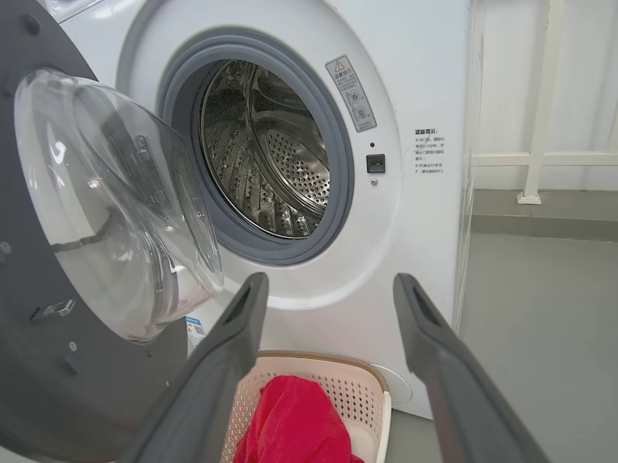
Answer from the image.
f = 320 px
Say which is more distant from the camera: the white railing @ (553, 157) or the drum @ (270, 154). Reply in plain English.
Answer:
Given the white railing @ (553, 157) and the drum @ (270, 154), the farther one from the lens is the white railing.
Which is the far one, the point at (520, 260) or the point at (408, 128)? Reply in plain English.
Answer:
Out of the point at (520, 260) and the point at (408, 128), the one further from the camera is the point at (520, 260).
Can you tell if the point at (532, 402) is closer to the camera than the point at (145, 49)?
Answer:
Nope.
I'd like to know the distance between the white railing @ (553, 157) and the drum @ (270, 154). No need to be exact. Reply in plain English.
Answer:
The straight-line distance between the white railing @ (553, 157) and the drum @ (270, 154) is 89cm.
